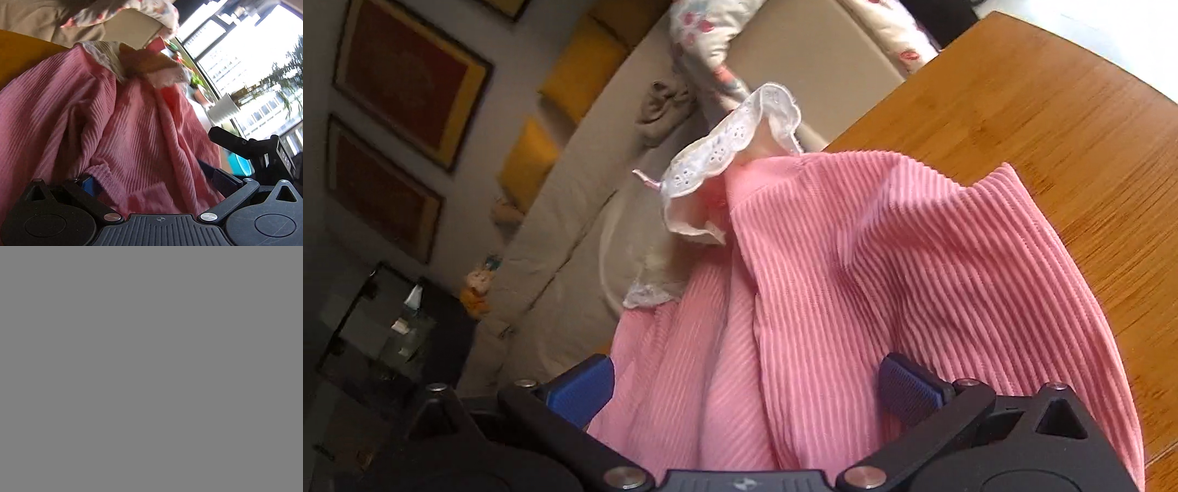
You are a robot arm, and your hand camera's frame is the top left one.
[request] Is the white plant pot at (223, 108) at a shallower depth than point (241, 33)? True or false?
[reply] true
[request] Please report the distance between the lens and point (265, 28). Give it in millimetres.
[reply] The camera is 1663 mm from point (265, 28).
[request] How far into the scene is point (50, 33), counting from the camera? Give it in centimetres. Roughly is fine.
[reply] About 49 cm.
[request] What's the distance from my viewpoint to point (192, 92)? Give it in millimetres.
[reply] Roughly 2261 mm from the viewpoint.
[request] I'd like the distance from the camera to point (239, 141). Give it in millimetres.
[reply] It's 153 mm away.
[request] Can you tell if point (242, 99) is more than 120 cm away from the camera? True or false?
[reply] true
